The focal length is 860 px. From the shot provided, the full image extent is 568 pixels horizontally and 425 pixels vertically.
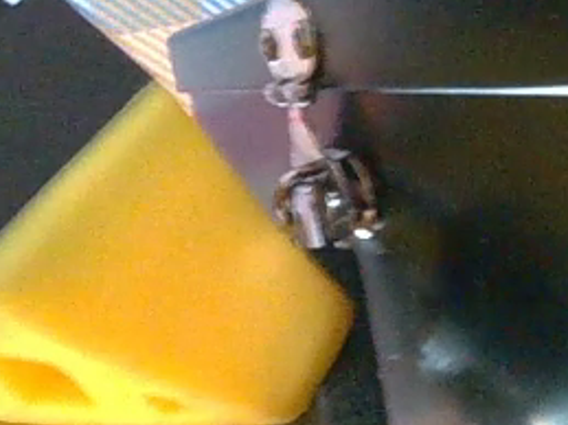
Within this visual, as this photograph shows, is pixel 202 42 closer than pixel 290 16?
No

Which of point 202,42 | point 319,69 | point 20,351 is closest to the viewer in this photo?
point 20,351

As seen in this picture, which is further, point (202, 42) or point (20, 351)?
point (202, 42)

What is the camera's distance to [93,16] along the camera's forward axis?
0.651m

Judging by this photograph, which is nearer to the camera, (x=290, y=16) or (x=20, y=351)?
(x=20, y=351)

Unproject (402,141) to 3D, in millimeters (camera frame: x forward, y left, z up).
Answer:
(99, -14, 8)

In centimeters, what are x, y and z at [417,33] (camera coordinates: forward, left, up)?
(8.9, -1.4, 1.8)

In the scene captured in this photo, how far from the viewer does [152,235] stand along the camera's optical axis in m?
0.091

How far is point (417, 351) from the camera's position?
114mm

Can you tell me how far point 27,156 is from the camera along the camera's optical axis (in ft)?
0.308

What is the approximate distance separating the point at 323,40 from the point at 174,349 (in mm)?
45

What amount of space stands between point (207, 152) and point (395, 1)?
0.027 m

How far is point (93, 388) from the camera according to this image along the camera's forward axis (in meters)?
0.088

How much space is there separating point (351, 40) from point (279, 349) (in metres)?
0.037

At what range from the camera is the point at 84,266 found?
3.39 inches

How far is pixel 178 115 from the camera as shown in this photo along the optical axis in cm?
9.9

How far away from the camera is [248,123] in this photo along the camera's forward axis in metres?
0.152

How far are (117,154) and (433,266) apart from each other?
3.9 centimetres

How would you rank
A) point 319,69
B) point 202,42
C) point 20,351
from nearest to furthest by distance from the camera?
point 20,351, point 319,69, point 202,42

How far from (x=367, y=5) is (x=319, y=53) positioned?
1.6cm

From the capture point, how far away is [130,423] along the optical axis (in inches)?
3.68

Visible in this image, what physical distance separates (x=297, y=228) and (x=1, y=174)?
3.8 centimetres

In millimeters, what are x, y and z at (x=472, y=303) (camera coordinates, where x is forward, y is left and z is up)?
(98, -22, -10)
